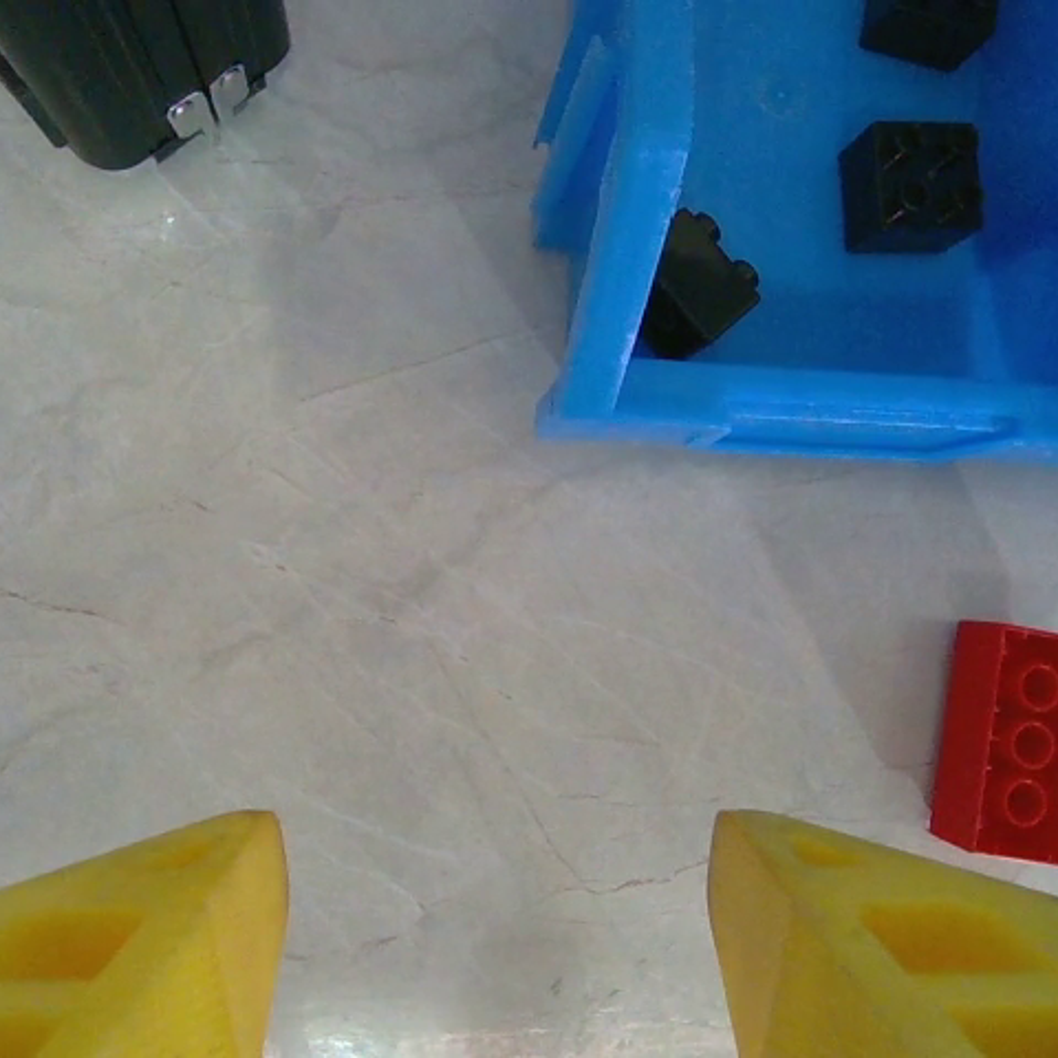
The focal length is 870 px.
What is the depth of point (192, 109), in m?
0.214
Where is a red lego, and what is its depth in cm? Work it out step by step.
Location: (1019, 710)
Edges: (1000, 854), (1030, 629)
Apparent size = √((1030 - 1000)² + (854 - 629)²) = 227 px
True size ≈ 6.3 cm
Depth = focal length · true size / apparent size = 870 · 6.3 / 227 = 24.1 cm
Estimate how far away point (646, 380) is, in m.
0.196
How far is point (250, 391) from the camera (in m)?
0.240
